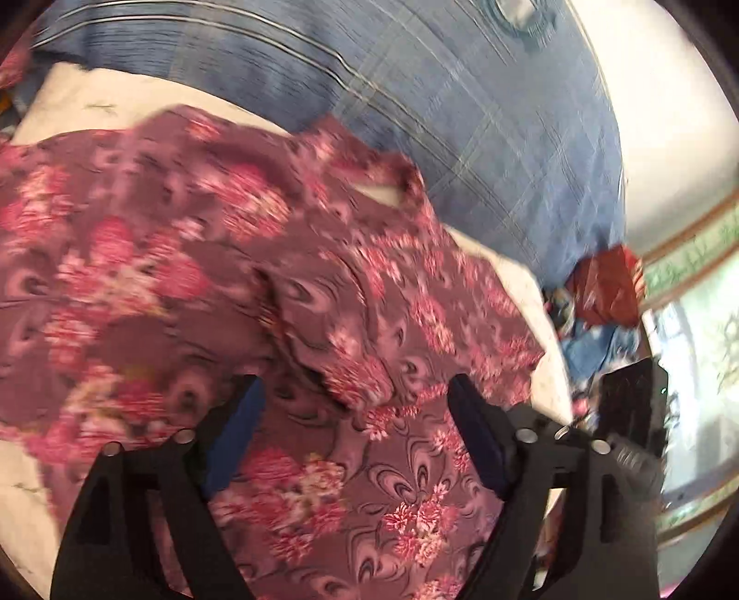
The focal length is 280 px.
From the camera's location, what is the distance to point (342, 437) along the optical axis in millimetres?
133

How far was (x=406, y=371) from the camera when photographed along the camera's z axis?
0.592ft

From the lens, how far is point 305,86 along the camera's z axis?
6.26 inches

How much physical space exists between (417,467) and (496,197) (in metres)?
0.316

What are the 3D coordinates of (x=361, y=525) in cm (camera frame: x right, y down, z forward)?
(0.0, 11.5, 11.6)

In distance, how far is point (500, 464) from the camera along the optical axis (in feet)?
0.205

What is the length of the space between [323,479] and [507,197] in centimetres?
36.6

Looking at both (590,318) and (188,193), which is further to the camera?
(590,318)

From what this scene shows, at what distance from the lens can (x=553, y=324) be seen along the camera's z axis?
0.649 metres

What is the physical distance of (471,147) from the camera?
0.246 meters

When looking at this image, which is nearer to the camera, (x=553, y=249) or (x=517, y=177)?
(x=517, y=177)

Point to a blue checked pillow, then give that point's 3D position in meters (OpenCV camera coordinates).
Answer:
[416,88], at (0.046, -0.179, 0.182)

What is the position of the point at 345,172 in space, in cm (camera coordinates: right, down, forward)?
(-1.3, -11.0, 21.8)

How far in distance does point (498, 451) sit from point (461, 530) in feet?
0.549

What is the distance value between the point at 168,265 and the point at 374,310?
12.1 centimetres

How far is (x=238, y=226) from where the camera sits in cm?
13.6

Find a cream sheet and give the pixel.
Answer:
(83, 99)

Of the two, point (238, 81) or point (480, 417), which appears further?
point (238, 81)

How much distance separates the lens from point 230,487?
0.087 m
